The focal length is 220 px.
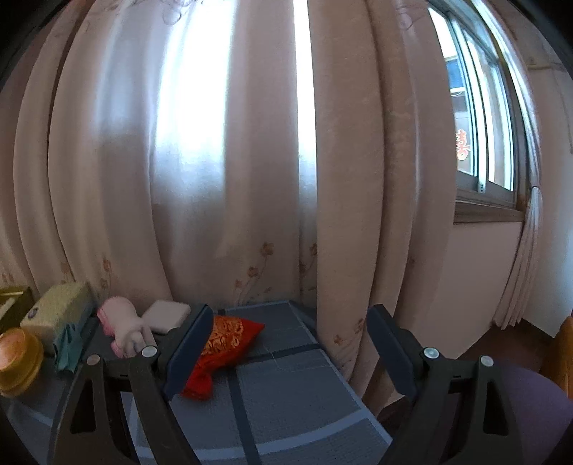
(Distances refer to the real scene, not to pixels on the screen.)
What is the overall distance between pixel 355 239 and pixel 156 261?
0.778 feet

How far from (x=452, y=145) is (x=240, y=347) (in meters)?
0.355

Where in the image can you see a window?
[480,118]

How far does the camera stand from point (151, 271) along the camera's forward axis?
0.248 m

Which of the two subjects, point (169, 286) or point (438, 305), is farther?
point (438, 305)

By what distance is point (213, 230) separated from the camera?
0.262 meters

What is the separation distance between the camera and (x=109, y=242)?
0.700ft

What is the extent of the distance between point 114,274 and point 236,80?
0.962ft

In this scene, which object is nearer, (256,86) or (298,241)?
(256,86)

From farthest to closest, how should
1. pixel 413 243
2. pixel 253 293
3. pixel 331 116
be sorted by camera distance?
pixel 253 293 > pixel 413 243 > pixel 331 116

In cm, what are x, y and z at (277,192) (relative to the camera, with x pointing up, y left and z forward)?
(6.4, 1.4, 25.8)

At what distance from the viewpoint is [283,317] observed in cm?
28.8

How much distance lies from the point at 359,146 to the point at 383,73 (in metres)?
0.079

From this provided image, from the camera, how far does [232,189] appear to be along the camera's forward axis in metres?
0.248

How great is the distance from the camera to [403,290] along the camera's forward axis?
0.929 feet

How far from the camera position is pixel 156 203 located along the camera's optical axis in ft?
0.744

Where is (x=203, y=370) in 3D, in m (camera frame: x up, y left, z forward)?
(-0.114, 0.079, 0.170)

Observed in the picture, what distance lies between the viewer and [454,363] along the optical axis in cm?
5.6
